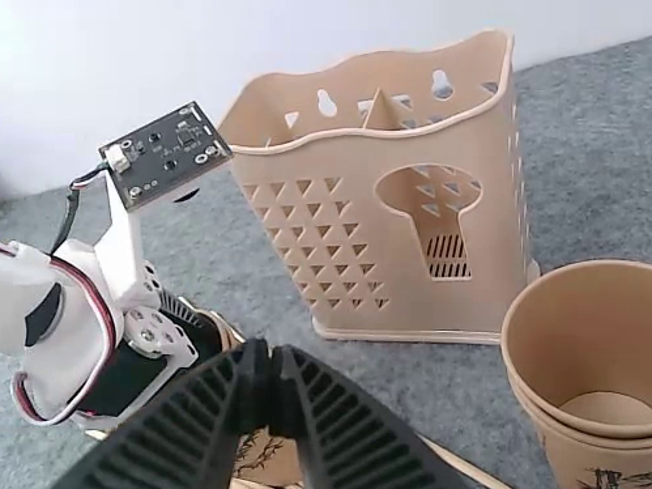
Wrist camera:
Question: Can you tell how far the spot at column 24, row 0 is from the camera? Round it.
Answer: Somewhere near 22in.

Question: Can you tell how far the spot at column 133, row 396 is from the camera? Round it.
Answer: Somewhere near 9in.

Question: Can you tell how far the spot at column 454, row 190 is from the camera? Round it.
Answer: Somewhere near 14in.

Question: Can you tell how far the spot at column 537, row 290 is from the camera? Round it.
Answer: Somewhere near 9in.

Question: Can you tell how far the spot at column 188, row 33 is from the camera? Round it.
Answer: Somewhere near 22in.

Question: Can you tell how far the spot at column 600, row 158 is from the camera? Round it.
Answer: Somewhere near 17in.

